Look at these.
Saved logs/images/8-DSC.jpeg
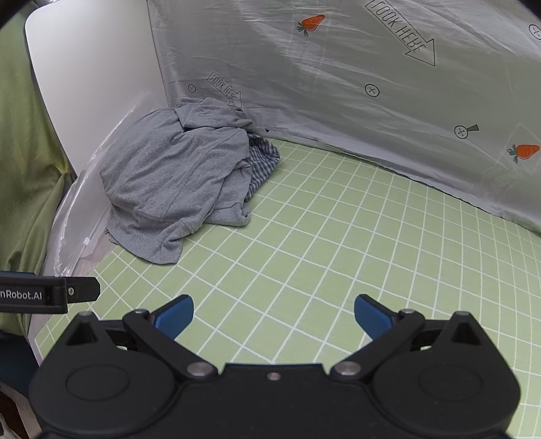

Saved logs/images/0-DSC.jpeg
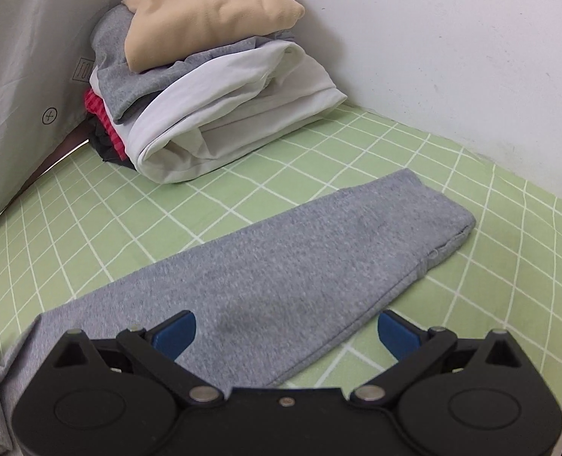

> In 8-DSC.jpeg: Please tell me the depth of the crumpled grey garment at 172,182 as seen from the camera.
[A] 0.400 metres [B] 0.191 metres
[A]
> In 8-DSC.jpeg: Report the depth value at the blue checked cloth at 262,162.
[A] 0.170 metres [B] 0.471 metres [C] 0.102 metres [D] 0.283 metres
[B]
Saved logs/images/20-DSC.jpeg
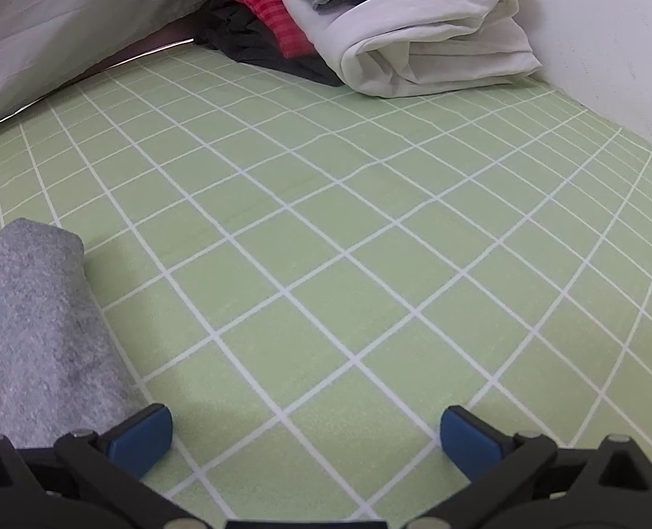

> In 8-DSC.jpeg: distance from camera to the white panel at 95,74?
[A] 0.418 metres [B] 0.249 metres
[A]
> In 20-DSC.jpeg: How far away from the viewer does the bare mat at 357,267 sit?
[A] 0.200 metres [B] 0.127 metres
[A]
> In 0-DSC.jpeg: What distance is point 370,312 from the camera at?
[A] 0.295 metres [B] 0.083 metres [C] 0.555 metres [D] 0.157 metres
[D]
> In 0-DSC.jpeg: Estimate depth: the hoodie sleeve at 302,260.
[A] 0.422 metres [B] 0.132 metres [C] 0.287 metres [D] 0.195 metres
[D]
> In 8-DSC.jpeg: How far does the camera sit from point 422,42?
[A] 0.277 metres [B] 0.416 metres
[A]
